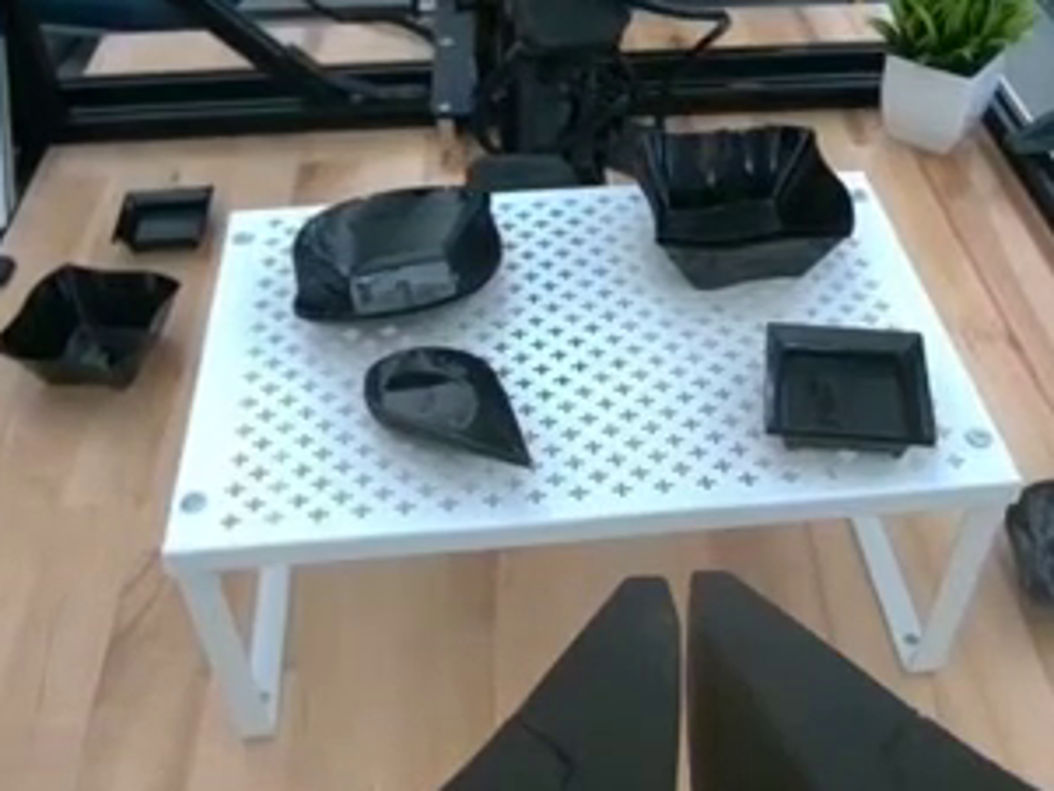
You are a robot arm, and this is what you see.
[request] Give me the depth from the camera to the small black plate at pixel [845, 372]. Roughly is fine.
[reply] Depth: 0.44 m.
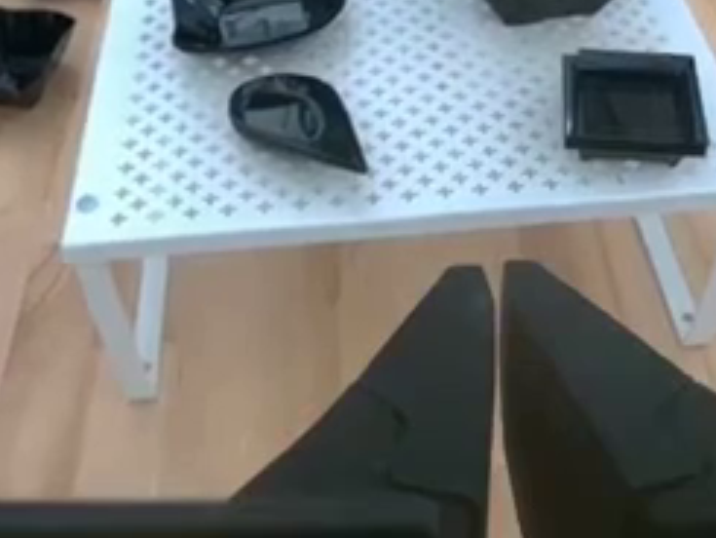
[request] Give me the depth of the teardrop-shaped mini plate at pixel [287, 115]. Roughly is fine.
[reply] Depth: 0.43 m.
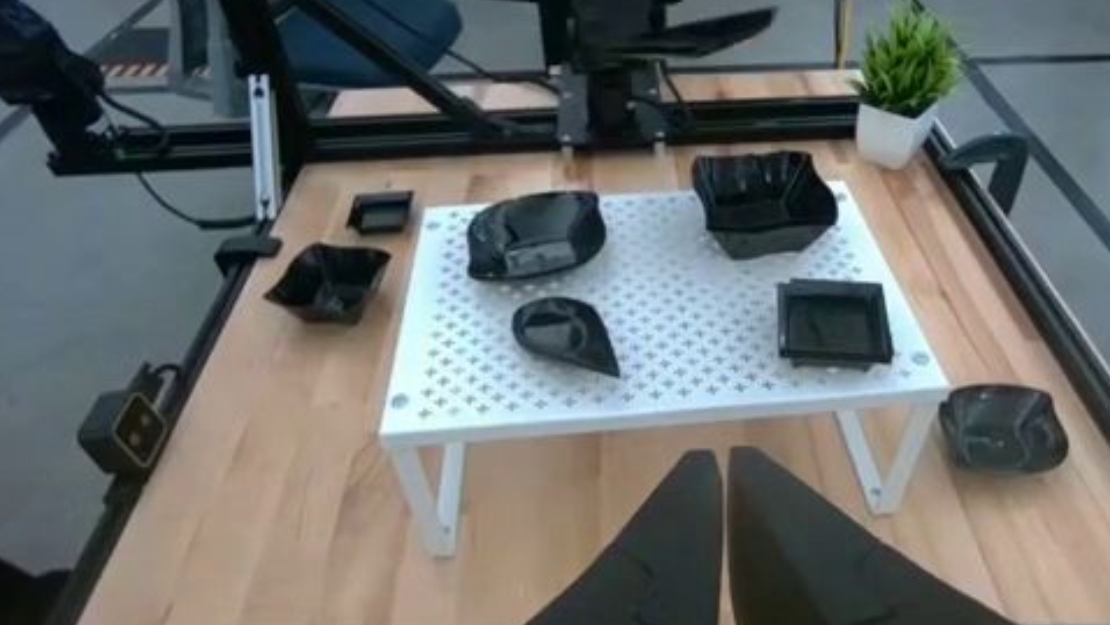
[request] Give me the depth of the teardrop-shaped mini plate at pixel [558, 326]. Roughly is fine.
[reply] Depth: 0.43 m.
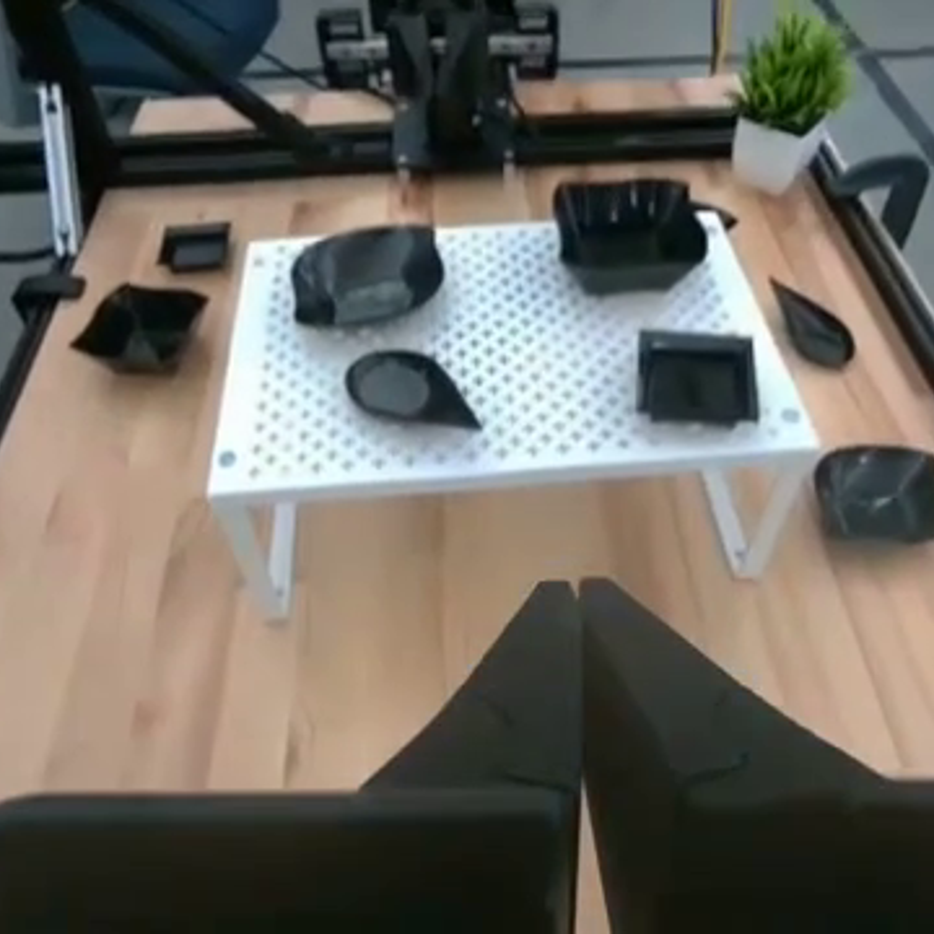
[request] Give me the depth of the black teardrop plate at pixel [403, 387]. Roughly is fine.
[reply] Depth: 0.45 m.
